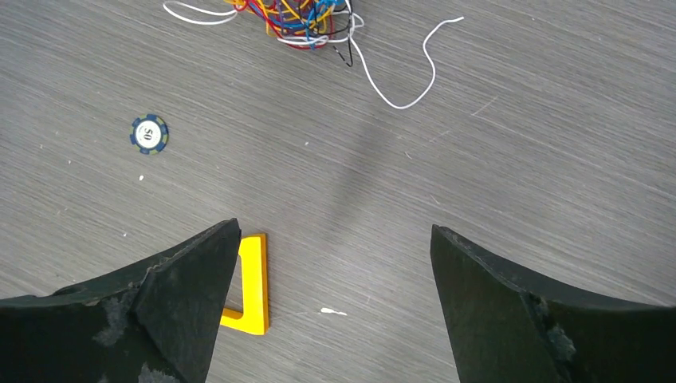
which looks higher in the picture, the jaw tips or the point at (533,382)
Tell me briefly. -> The jaw tips are higher in the picture.
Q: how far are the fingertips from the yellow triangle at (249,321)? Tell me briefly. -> Approximately 224 millimeters.
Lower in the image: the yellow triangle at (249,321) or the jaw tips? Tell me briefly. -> The yellow triangle at (249,321) is lower in the image.
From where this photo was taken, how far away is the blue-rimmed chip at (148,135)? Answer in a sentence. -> It's 341 millimeters away.
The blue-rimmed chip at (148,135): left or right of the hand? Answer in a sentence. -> Pretty sure it's left.
